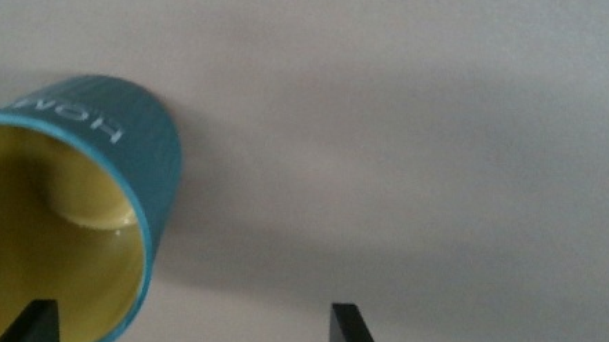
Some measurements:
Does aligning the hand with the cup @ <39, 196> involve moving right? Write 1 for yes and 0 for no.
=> 0
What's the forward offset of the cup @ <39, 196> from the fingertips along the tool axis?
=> Looks like 3.6 inches.
